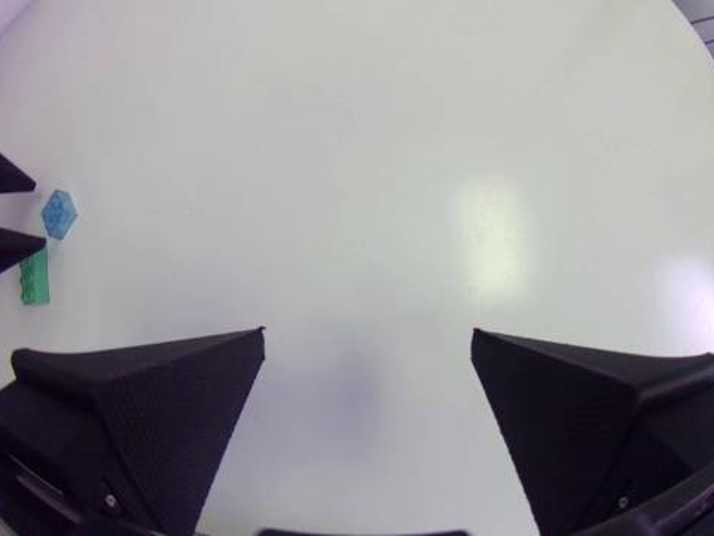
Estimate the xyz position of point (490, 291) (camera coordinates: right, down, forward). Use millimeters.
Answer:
(84, 15, 202)

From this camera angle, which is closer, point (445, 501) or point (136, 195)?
point (445, 501)

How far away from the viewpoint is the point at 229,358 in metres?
0.091

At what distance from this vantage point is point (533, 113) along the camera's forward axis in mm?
207

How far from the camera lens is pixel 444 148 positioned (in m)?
0.210

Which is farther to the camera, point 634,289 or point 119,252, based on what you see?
point 119,252

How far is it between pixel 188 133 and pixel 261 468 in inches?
9.88

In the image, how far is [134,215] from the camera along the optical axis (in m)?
0.220

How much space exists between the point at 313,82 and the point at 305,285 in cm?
14.4

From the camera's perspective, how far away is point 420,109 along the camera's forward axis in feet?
0.696

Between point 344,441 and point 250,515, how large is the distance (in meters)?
0.108

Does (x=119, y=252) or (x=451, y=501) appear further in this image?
(x=119, y=252)

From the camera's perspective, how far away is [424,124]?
0.211 m

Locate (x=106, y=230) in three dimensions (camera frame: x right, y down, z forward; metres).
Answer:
(-0.206, -0.028, 0.221)

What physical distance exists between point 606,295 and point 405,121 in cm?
19.1

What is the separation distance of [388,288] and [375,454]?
11.2cm

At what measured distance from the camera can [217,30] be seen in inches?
8.96

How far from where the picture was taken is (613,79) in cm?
20.5

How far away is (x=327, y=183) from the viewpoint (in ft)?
0.697

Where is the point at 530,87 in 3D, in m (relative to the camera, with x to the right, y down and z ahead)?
(0.132, -0.138, 0.209)

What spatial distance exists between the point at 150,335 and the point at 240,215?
11.3 centimetres
